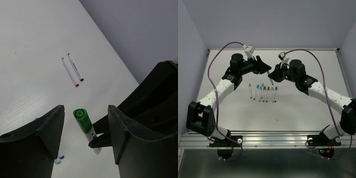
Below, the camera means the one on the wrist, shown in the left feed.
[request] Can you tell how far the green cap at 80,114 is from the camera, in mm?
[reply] 141 millimeters
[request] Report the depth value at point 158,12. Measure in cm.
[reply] 59.8 centimeters
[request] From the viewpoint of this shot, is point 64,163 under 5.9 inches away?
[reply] no
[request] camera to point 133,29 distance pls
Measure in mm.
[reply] 682 millimeters
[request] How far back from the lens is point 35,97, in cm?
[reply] 39.0 centimeters
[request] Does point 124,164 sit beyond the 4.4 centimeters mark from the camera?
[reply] yes
